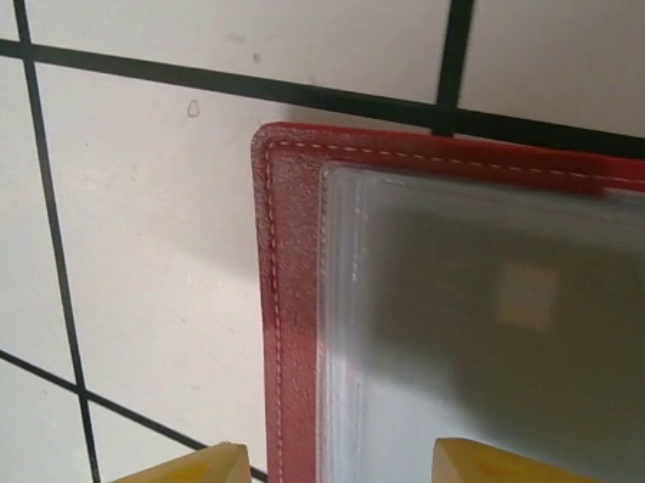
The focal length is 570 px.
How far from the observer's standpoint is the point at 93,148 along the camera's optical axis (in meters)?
0.13

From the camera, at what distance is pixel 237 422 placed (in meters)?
0.14

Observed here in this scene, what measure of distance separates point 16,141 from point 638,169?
5.54 inches

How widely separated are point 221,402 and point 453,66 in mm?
100

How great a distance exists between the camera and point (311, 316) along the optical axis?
0.381 feet

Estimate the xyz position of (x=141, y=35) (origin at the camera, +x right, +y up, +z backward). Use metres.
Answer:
(-0.037, 0.042, -0.116)

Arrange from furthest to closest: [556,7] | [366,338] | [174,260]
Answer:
[174,260] → [366,338] → [556,7]

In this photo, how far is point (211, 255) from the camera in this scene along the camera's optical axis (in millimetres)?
128

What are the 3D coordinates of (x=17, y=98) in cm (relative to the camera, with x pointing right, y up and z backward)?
(-7.5, 3.5, -14.0)

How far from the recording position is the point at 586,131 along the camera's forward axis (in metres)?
0.08

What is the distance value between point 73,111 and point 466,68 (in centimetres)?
9.1

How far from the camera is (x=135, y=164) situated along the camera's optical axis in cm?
12.9

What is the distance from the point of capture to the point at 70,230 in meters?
0.15

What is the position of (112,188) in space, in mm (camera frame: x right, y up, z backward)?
(-50, 13, -136)

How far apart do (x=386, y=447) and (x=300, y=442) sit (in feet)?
0.08

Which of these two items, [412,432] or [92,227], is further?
[92,227]

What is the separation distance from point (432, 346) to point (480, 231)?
2.4 centimetres

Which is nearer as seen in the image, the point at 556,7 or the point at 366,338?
the point at 556,7

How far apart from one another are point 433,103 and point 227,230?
5.3 cm

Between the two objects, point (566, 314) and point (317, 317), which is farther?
point (317, 317)

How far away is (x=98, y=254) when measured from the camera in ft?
0.48

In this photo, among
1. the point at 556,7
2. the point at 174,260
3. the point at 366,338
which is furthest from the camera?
the point at 174,260

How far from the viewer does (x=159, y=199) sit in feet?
0.43
